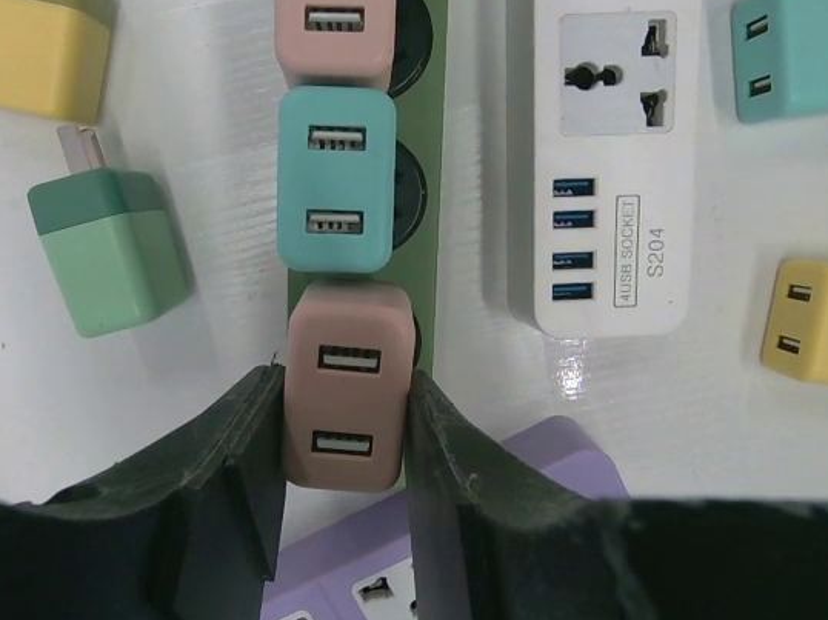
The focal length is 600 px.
Query: Would the green power strip be to the left of the fingers in this picture?
A) No B) Yes
Result: A
Query: If the brown-pink plug at (x=348, y=390) had to go to where the green power strip at (x=420, y=266) is, what would the move be in the camera's left/right, up/down and forward/back directions?
A) 2.0cm to the right; 2.9cm up; 6.1cm forward B) 2.0cm to the left; 2.9cm up; 6.1cm forward C) 2.0cm to the right; 2.9cm down; 6.1cm forward D) 2.0cm to the left; 2.9cm down; 6.1cm forward
Result: A
